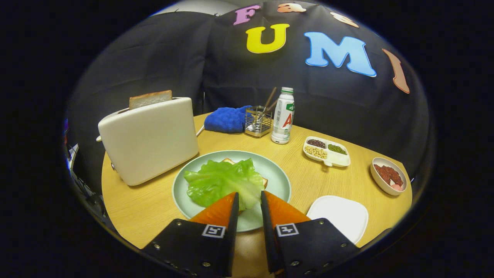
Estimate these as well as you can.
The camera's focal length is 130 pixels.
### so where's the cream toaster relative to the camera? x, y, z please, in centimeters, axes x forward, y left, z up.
(18.5, 19.7, 0.7)

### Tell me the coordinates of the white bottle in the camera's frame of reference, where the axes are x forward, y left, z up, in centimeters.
(36.4, -9.7, 9.7)

